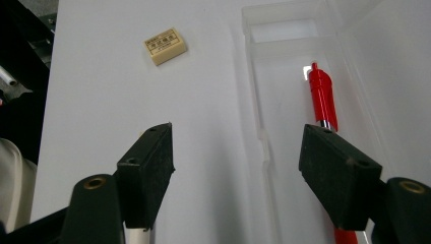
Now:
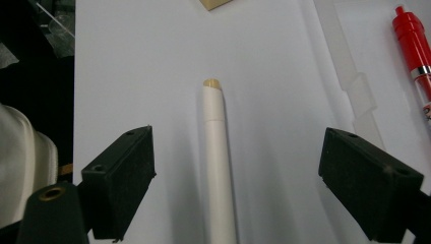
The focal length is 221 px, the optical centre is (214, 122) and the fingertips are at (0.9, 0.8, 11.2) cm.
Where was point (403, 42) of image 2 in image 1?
[313, 94]
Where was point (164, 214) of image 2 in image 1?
out of view
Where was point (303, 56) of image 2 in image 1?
[230, 107]
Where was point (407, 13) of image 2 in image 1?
[318, 70]
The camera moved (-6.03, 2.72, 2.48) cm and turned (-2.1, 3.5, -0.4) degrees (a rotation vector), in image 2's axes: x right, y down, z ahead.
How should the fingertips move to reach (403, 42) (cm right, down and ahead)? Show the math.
In image 1: (313, 94)
Lens distortion: small
With the camera's turn undone = (313, 94) rotated by (2.1, -3.5, 0.4) degrees = (298, 87)
Disparity in x = 298 - 403 = -105 px
Pixels from centre = 298 - 214 = 84 px
Depth = (focal length · move right - pixels from centre · move ahead) / disparity = (221 · (-6.03) - 84 · 2.48) / (-105) = (-1332.63 - 208.32) / (-105) = -1540.95 / (-105) = 14.7 cm
Right of the camera = (x - centre x) · depth / focal length = (403 - 214) · 14.7 / 221 = 12.6 cm
Down from the camera = (y - centre y) · depth / focal length = (42 - 122) · 14.7 / 221 = -5.3 cm
Offset = (right, down, depth) - fingertips = (12.6, -5.3, 14.7) - (0.9, 0.8, 11.2) = (11.7, -6.1, 3.5) cm
Between the fingers? no
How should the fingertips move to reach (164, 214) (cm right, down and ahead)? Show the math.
In image 1: out of view, so can't triangulate
Depth ≈ 12.1 cm
Right of the camera = (x - centre x) · depth / focal length = (164 - 214) · 12.1 / 221 = -2.7 cm
Down from the camera = (y - centre y) · depth / focal length = (214 - 122) · 12.1 / 221 = 5.0 cm
Offset = (right, down, depth) - fingertips = (-2.7, 5.0, 12.1) - (0.9, 0.8, 11.2) = (-3.6, 4.2, 0.9) cm
Between the fingers? no
